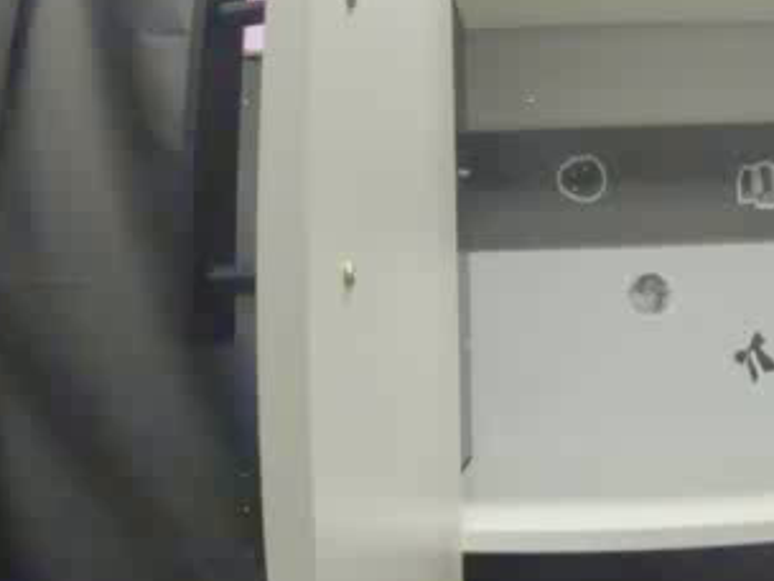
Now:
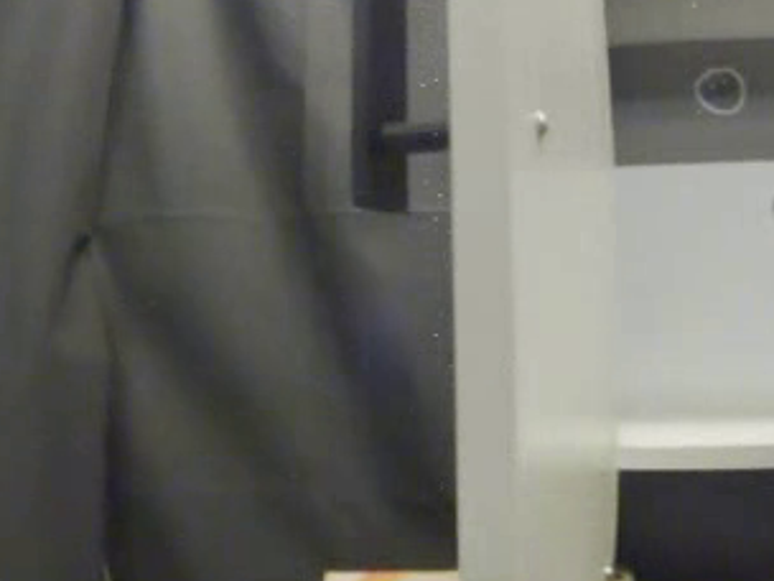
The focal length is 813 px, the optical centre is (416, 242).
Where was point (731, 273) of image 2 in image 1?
[585, 353]
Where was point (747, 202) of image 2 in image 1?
[604, 287]
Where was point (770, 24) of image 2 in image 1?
[631, 110]
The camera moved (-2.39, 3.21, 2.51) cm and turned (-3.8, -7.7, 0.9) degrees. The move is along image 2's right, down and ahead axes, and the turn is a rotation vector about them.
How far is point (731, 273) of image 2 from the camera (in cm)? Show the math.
In image 1: (585, 353)
Lens distortion: too large to triangulate
Depth ≈ 65.2 cm
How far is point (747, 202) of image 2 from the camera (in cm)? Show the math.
In image 1: (604, 287)
Lens distortion: too large to triangulate
Depth ≈ 64.9 cm
